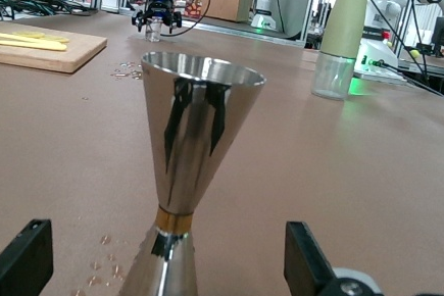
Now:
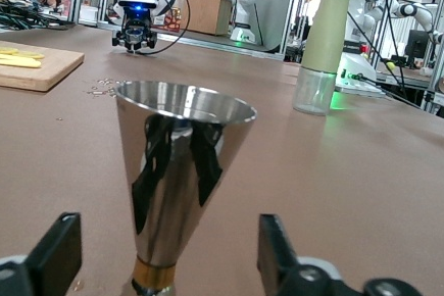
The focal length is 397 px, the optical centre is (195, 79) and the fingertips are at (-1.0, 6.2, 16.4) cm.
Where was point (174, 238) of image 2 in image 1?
[191, 188]
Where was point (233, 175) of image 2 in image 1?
[250, 152]
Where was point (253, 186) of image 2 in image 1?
[269, 163]
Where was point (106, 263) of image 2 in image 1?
[130, 223]
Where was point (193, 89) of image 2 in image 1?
[209, 60]
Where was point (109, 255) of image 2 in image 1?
[133, 217]
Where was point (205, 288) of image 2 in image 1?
[222, 247]
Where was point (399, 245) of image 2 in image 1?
[409, 221]
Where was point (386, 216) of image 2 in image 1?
[398, 195]
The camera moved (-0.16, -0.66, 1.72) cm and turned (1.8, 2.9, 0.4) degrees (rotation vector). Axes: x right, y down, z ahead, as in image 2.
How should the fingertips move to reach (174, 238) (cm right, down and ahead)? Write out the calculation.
Same point in image 1: (191, 188)
Lens distortion: small
Corrected for the turn = (191, 188) rotated by (-1.8, -2.9, -0.4) degrees = (172, 202)
Disparity in y = 202 - 238 = -36 px
Pixels from centre = 202 - 79 = 123 px
Depth = (focal length * move down - pixels from centre * move ahead) / disparity = (397 * (-0.66) - 123 * 1.72) / (-36) = (-262.02 - 211.56) / (-36) = -473.58 / (-36) = 13.2 cm
Right of the camera = (x - centre x) * depth / focal length = (174 - 195) * 13.2 / 397 = -0.7 cm
Down from the camera = (y - centre y) * depth / focal length = (238 - 79) * 13.2 / 397 = 5.3 cm
From the fingertips = (right, down, depth) - fingertips = (-0.7, 5.3, 13.2) - (-1.0, 6.2, 16.4) = (0.3, -0.9, -3.2) cm
Between the fingers? maybe
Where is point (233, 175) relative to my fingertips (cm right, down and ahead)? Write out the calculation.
Same point in image 1: (250, 152)
Lens distortion: small
Corrected for the turn = (250, 152) rotated by (-1.8, -2.9, -0.4) degrees = (230, 164)
Disparity in y = 164 - 175 = -11 px
Pixels from centre = 164 - 79 = 85 px
Depth = (focal length * move down - pixels from centre * move ahead) / disparity = (397 * (-0.66) - 85 * 1.72) / (-11) = (-262.02 - 146.2) / (-11) = -408.22 / (-11) = 37.1 cm
Right of the camera = (x - centre x) * depth / focal length = (233 - 195) * 37.1 / 397 = 3.6 cm
Down from the camera = (y - centre y) * depth / focal length = (175 - 79) * 37.1 / 397 = 9.0 cm
From the fingertips = (right, down, depth) - fingertips = (3.6, 9.0, 37.1) - (-1.0, 6.2, 16.4) = (4.6, 2.8, 20.7) cm
Between the fingers? no
